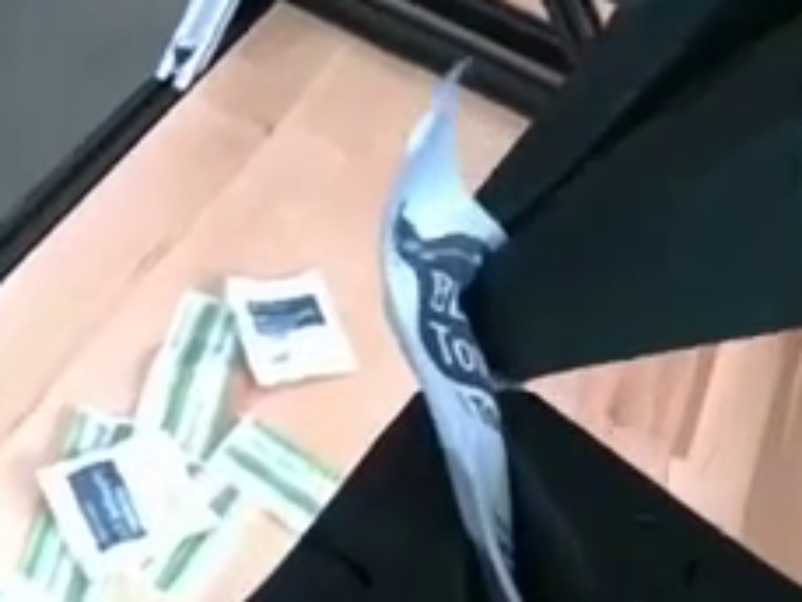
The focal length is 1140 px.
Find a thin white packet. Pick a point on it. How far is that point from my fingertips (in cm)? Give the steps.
Where the fingertips would meet: pixel (489, 429), depth ≈ 10.9 cm
Thin white packet: pixel (295, 341), depth ≈ 53.0 cm
Ahead = object depth - fingertip depth = 53.0 - 10.9 = 42.1 cm
Right of the fingertips ≈ -4.9 cm
Down from the fingertips ≈ 3.0 cm
Straight-line distance = √(ahead² + right² + down²) = √(42.1² + (-4.9)² + 3.0²) = 42.5 cm
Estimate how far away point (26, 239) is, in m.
0.53
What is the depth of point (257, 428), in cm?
49.4
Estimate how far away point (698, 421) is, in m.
0.56
